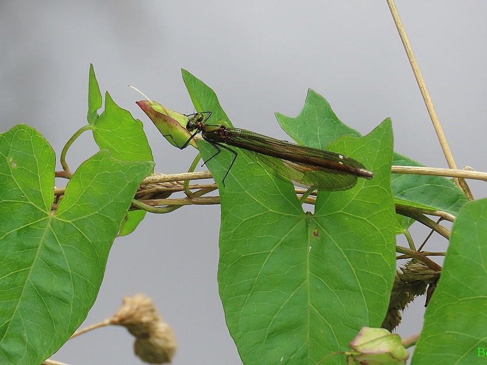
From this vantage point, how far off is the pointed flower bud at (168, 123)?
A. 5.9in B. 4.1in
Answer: A.
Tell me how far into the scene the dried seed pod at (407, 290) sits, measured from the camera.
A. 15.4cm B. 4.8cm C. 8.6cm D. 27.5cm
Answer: A.
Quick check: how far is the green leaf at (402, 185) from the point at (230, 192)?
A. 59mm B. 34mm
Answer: A.
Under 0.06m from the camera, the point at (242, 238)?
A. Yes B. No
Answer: B.
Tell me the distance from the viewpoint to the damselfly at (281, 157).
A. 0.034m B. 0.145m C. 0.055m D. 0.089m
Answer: B.
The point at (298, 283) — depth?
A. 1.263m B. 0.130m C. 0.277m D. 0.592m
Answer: B.
